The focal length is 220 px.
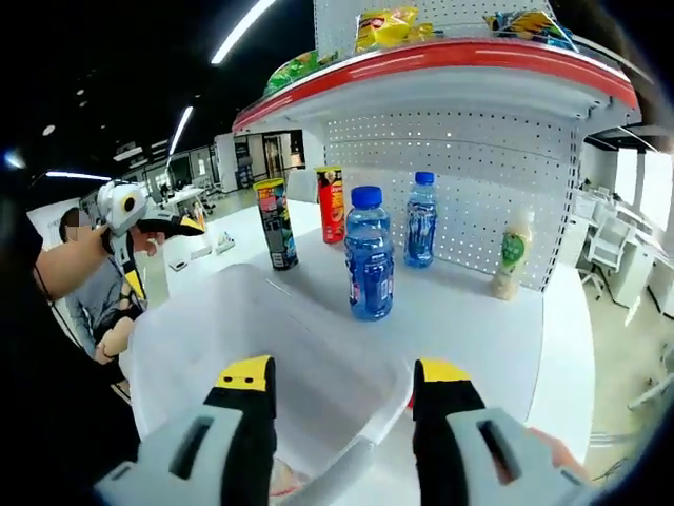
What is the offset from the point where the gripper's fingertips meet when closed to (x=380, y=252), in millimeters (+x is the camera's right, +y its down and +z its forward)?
(33, -57, 163)

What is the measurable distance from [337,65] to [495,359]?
0.447 meters

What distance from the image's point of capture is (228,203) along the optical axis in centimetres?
531.0

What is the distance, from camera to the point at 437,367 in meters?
0.089

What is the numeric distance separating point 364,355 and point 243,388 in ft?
0.655

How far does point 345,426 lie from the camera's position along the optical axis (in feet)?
1.026

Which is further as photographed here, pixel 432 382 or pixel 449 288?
pixel 449 288

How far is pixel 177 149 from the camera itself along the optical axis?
444.3 centimetres

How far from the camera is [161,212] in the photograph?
28.6 centimetres

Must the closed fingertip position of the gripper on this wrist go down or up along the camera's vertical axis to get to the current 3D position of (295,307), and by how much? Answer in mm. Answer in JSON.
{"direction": "down", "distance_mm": 26}

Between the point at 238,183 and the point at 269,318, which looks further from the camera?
the point at 238,183

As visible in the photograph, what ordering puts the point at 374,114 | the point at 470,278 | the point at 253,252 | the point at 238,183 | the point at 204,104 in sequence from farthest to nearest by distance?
the point at 238,183 → the point at 204,104 → the point at 253,252 → the point at 374,114 → the point at 470,278

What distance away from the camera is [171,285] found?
0.795 m

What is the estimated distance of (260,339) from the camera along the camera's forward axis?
461 mm

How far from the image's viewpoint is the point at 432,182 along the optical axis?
1.339 feet

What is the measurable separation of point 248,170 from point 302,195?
223.37 inches

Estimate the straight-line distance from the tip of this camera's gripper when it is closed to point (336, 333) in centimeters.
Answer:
15.4

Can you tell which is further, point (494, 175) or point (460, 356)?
point (494, 175)

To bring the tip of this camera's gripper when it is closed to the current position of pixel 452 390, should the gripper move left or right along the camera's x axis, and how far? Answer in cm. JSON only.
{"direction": "right", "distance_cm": 2.9}

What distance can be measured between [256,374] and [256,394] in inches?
0.56

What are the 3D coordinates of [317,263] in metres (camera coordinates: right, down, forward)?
(-0.072, 0.023, 0.542)

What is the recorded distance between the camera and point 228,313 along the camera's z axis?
420 mm

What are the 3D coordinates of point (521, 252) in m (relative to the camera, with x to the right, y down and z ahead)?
(0.305, -0.002, 0.300)

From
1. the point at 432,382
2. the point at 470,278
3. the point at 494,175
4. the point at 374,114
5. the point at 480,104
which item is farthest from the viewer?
the point at 374,114

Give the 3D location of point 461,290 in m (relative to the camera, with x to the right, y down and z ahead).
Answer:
(0.228, 0.073, 0.396)

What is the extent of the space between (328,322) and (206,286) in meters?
0.276

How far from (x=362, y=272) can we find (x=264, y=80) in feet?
14.083
